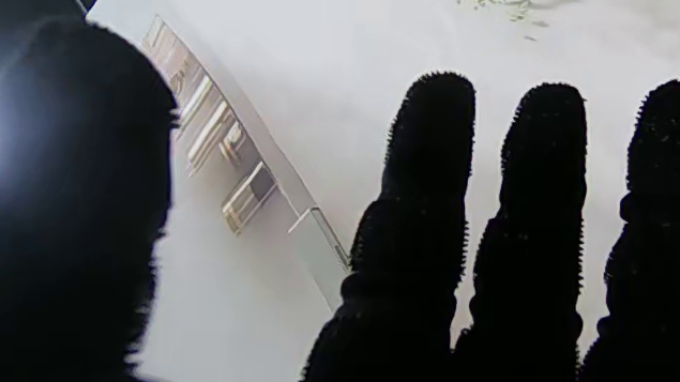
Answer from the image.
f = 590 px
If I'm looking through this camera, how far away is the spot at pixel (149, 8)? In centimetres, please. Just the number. 114.9
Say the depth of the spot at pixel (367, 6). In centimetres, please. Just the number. 81.9
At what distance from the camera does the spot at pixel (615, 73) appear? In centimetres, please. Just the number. 58.7
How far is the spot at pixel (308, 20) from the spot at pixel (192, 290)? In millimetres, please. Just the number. 453
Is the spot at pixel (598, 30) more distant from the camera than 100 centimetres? No
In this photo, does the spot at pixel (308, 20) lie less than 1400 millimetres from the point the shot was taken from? Yes
